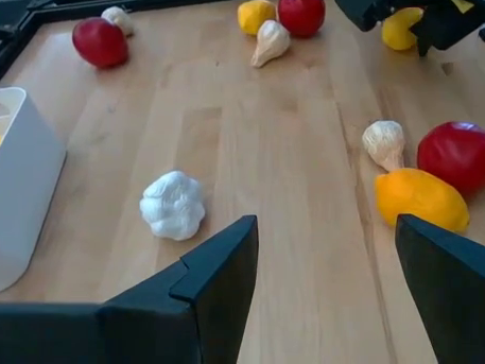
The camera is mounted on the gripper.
[request] Which should be considered closer to the gripper's fingertips, the red tomato at pixel (x=457, y=151) or the garlic bulb at pixel (x=272, y=35)?
[reply] red tomato
[request] Please state how far the garlic bulb at pixel (x=272, y=35) has to travel left/right, up/down and forward/back, in directions relative to the camera, to get to the lemon at pixel (x=413, y=193). Answer in millimetres.
[reply] right: 124; down: 199; back: 178
